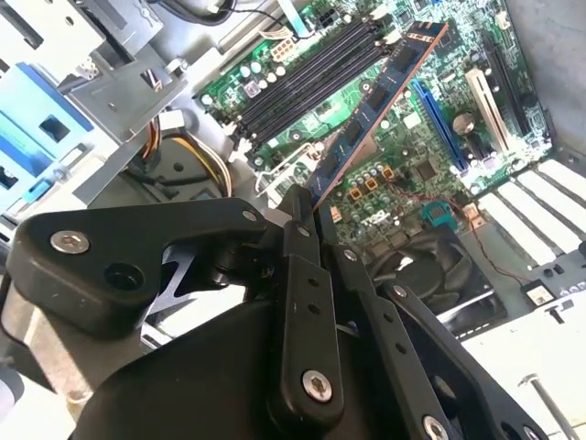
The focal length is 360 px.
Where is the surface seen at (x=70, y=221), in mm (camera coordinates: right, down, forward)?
(-46, 0, 74)

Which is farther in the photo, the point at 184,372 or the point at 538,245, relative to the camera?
the point at 538,245

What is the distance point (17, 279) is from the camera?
0.215ft

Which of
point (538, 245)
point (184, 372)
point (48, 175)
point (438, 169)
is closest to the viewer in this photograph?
point (184, 372)

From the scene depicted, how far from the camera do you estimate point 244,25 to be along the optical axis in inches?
11.69

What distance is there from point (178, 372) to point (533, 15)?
330mm

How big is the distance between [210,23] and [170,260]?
0.264 m

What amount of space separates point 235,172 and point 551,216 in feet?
0.939

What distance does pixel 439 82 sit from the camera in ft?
1.024

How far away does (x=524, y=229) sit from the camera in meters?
0.312

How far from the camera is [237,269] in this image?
0.351ft

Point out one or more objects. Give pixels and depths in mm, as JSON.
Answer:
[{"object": "motherboard", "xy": [413, 156], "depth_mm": 348}, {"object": "fan", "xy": [431, 267], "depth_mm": 304}, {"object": "ram", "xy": [385, 91], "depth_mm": 140}]

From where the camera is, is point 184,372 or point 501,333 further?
point 501,333

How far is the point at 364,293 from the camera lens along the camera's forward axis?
9.6cm

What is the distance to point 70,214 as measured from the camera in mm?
75

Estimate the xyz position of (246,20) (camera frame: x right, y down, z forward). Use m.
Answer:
(-0.037, -0.163, 0.295)

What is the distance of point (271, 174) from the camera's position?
33.9 cm

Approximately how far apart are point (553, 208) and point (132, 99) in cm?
34.2
